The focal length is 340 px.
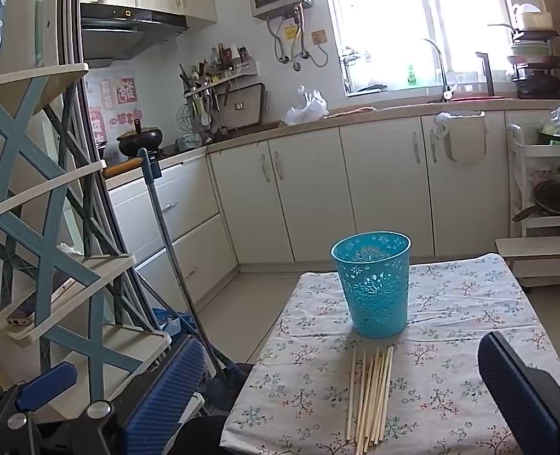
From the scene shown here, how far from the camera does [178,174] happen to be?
1.623m

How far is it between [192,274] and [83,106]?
115.0 centimetres

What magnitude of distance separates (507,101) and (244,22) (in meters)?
1.715

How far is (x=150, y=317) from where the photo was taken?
783 millimetres

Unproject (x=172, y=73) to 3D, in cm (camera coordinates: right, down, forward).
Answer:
(-81.9, -110.7, 218.6)

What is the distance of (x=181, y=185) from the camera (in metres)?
1.632

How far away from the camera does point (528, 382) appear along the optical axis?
6.7 cm

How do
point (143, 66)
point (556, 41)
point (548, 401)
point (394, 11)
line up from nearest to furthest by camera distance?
1. point (548, 401)
2. point (556, 41)
3. point (394, 11)
4. point (143, 66)

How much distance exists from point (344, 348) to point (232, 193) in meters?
1.404

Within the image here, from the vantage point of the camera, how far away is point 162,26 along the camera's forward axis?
1.559m

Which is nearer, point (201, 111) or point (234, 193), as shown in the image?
point (234, 193)

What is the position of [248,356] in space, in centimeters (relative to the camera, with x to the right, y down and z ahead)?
(-14.0, 51.4, 129.6)

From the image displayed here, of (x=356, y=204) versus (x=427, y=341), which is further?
(x=356, y=204)

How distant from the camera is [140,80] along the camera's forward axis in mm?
1992

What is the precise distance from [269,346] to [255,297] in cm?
114.9

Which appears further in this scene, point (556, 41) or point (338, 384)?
point (556, 41)

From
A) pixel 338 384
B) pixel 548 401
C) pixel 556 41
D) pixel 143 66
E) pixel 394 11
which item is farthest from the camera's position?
pixel 143 66

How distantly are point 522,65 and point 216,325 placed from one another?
205.3 cm

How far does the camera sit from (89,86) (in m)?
1.647

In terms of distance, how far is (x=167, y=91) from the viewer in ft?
7.249

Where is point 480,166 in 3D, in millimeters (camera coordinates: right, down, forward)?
(856, -276, 1257)

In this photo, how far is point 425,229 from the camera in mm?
1476

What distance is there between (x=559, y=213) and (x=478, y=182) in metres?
0.402
